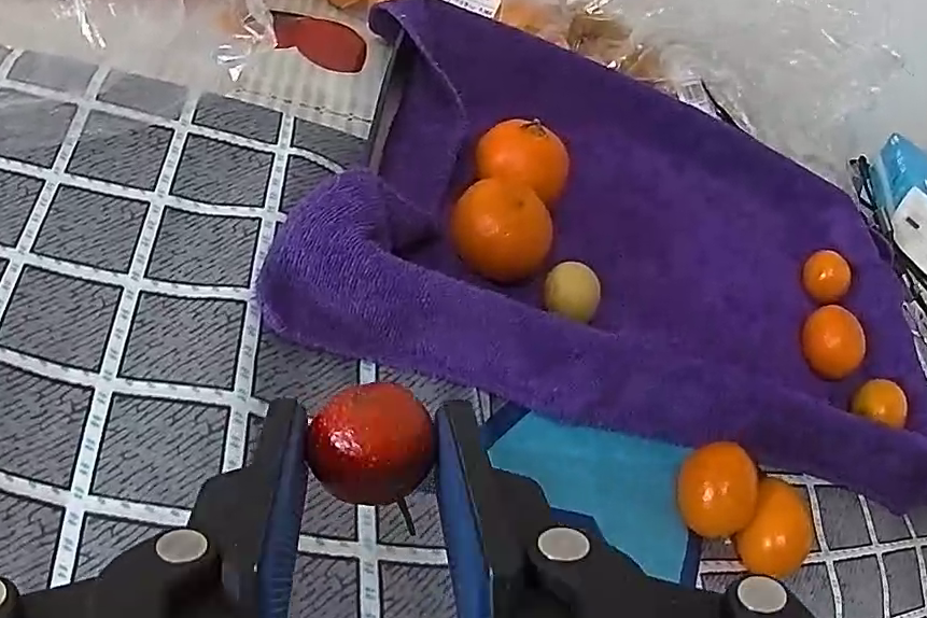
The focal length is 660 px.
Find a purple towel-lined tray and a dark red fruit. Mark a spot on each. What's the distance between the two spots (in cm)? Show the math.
Purple towel-lined tray: pixel (680, 193), depth ≈ 35.1 cm
Dark red fruit: pixel (369, 441), depth ≈ 10.6 cm
Difference in the image plane ≈ 19.0 cm
Depth difference = 35.1 - 10.6 = 24.5 cm
Distance = √(difference in the image plane² + depth difference²) = √(19.0² + 24.5²) = 31.0 cm
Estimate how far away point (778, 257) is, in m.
0.34
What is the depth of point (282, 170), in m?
0.26
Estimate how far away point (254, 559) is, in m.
0.07
